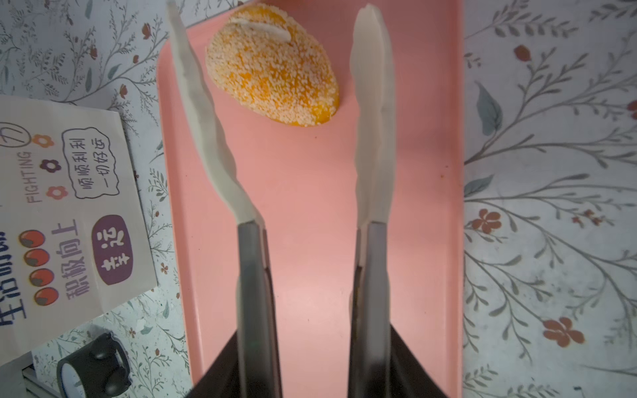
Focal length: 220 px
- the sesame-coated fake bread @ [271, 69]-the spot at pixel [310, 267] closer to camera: sesame-coated fake bread @ [271, 69]
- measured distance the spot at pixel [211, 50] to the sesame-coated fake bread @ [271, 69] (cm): 5
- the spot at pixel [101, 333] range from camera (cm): 36
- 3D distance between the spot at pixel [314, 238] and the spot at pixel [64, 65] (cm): 42
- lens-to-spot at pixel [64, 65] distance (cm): 31
